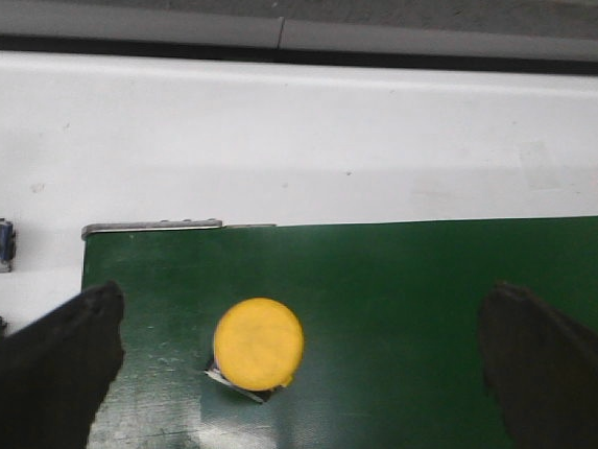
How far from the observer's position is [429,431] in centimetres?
28.5

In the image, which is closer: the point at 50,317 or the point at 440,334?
the point at 50,317

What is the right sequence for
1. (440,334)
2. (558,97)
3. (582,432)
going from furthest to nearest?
(558,97) > (440,334) > (582,432)

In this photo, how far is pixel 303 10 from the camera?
0.382 meters

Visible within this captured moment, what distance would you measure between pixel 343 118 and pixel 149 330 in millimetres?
243

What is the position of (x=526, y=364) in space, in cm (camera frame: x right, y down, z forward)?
(3.8, 2.3, 8.7)

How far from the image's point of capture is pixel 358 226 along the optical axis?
0.322 m

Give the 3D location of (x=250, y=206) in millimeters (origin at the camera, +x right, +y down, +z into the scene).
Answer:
(-36, -14, 388)

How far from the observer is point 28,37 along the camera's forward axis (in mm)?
408

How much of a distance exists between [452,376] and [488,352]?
0.213m

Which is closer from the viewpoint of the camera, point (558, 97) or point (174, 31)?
point (174, 31)

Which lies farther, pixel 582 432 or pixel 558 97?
pixel 558 97

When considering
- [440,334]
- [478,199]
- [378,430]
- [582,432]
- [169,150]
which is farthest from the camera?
[478,199]

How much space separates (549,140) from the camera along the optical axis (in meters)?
0.458

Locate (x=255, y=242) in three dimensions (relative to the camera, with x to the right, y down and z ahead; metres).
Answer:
(-0.026, 0.011, 0.307)

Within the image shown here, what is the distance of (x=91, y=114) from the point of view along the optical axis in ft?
1.302

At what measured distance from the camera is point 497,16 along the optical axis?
400mm

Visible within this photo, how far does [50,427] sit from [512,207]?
41.1 centimetres

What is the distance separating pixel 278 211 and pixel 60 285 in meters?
0.158

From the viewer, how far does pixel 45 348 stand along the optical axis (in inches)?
3.00

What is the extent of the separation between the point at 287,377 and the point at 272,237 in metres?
0.107

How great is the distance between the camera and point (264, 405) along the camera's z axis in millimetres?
277

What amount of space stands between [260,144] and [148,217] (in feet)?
0.343
